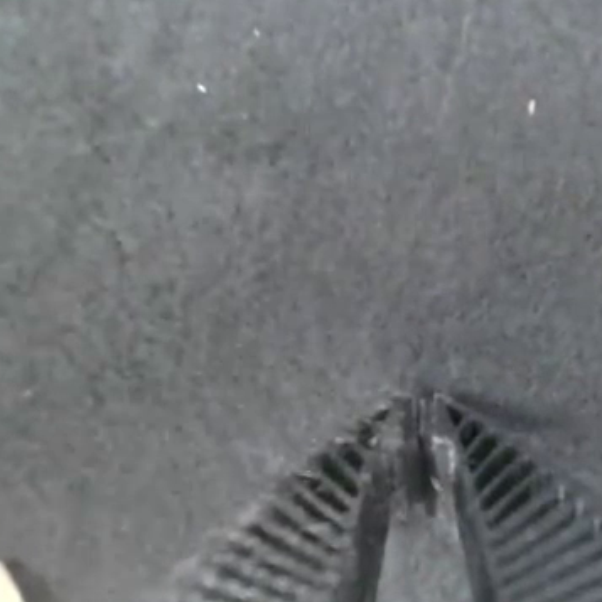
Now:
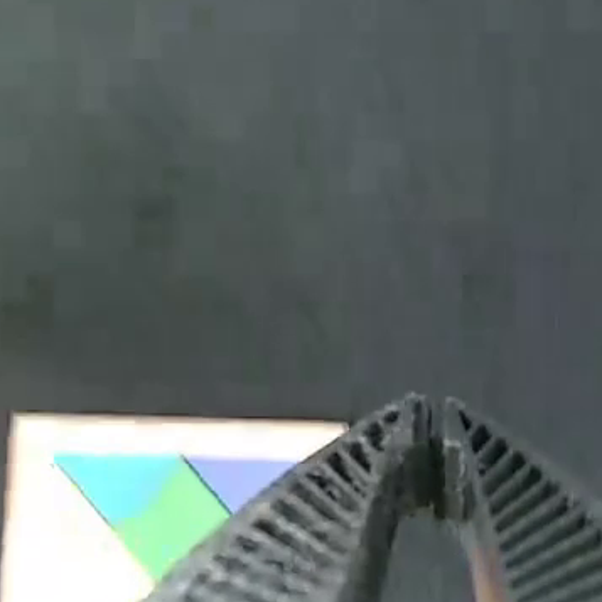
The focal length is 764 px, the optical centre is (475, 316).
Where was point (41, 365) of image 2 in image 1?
out of view
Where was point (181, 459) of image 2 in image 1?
out of view
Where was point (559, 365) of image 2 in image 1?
[190, 429]
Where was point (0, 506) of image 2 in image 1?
out of view
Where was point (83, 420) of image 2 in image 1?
out of view
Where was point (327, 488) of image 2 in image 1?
on the gripper
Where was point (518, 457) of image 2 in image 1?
on the gripper
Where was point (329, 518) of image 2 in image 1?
on the gripper
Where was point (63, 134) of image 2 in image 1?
out of view
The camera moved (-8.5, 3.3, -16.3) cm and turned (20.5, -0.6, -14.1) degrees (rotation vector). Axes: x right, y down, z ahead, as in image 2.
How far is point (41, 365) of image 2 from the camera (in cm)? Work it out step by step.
In image 1: out of view, so can't triangulate
Depth ≈ 29.3 cm
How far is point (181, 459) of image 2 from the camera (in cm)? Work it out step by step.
In image 1: out of view, so can't triangulate
Depth ≈ 28.3 cm
